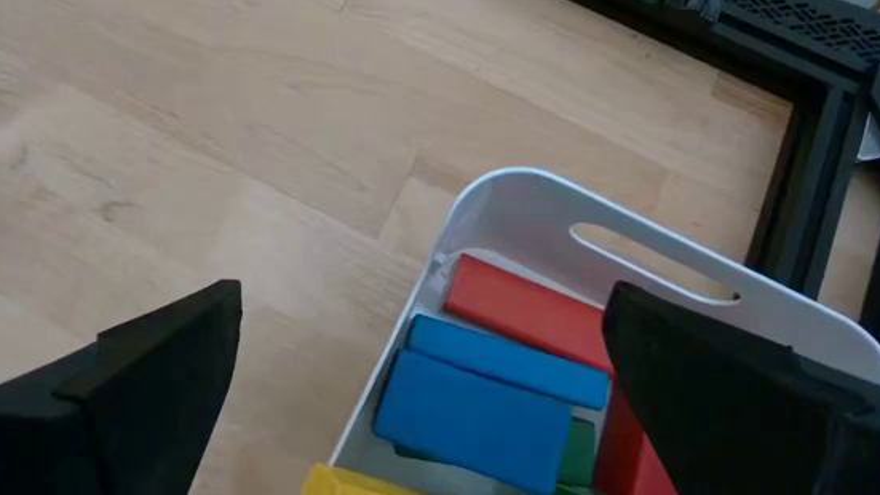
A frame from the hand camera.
* **claw tip to the white tray at (516, 213) distance:** 8 cm
